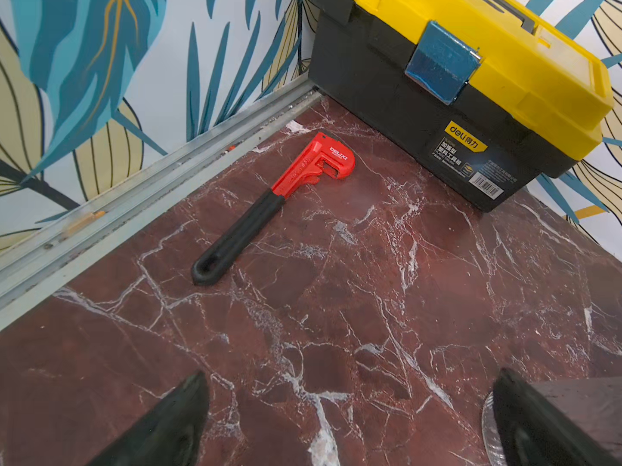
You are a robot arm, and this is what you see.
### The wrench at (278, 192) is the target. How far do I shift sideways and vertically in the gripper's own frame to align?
left by 7.5 centimeters, down by 2.7 centimeters

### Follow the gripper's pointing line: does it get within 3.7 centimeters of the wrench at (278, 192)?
no

